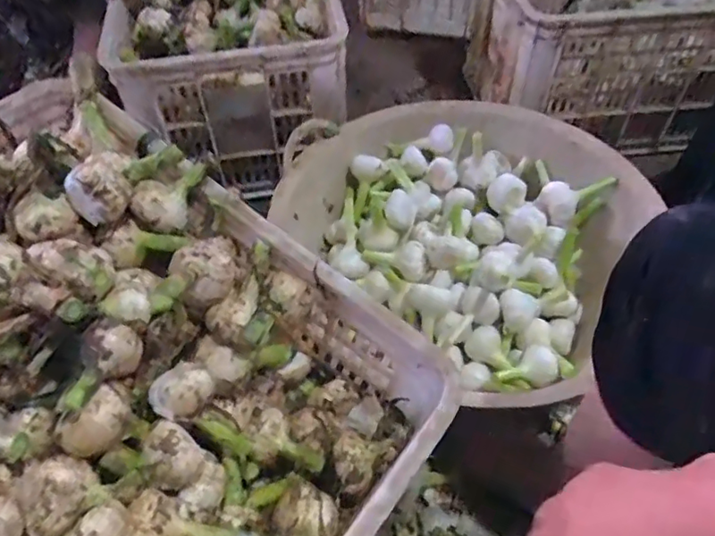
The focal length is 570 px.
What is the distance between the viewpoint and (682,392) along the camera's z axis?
90.4 cm

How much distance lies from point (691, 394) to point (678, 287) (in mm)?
182

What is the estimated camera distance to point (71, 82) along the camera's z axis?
55.0 centimetres

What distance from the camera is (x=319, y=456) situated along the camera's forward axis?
0.502m

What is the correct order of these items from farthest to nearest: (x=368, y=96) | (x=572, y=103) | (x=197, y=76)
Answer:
(x=368, y=96) → (x=572, y=103) → (x=197, y=76)

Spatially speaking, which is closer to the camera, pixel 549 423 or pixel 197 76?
pixel 549 423

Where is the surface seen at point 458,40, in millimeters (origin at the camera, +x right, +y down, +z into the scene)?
(216, -489, 1217)

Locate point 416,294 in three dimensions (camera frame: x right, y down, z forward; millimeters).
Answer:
(75, 34, 726)

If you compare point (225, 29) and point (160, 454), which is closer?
point (160, 454)

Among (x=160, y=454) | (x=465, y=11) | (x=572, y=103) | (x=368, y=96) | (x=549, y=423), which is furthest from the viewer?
(x=368, y=96)

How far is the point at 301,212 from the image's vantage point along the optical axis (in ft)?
2.671

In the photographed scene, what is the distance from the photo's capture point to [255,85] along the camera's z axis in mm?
823

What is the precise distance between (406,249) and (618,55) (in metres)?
0.462

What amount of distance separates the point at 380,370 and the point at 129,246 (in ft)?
0.852

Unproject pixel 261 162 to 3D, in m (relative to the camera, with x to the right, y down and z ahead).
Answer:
(-0.158, -0.174, 0.932)

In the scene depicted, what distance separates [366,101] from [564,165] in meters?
0.618

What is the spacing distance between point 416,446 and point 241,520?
15.6cm

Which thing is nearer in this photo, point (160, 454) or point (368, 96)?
point (160, 454)

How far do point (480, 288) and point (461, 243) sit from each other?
0.073 meters

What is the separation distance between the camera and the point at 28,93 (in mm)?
549

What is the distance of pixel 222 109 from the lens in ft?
2.784

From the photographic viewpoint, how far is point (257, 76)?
0.812 metres

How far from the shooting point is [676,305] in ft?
2.881
